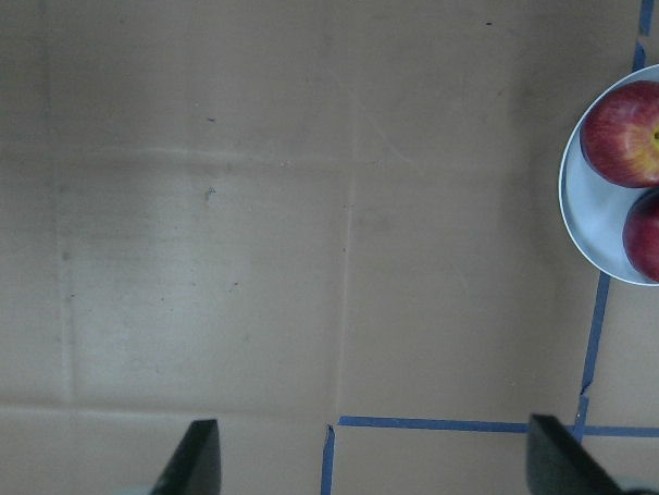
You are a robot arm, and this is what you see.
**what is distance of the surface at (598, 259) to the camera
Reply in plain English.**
Along the camera's viewing axis, the surface at (598, 259) is 42.8 centimetres out.

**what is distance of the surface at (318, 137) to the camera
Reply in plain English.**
Along the camera's viewing axis, the surface at (318, 137) is 42.2 centimetres out.

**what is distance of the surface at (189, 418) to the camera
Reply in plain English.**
Along the camera's viewing axis, the surface at (189, 418) is 46.9 centimetres out.

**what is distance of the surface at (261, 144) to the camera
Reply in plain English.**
Along the camera's viewing axis, the surface at (261, 144) is 42.2 centimetres out.

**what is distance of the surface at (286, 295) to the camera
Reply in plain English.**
Along the camera's viewing axis, the surface at (286, 295) is 44.8 centimetres out.

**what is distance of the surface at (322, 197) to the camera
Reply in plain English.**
Along the camera's viewing axis, the surface at (322, 197) is 43.2 centimetres out.

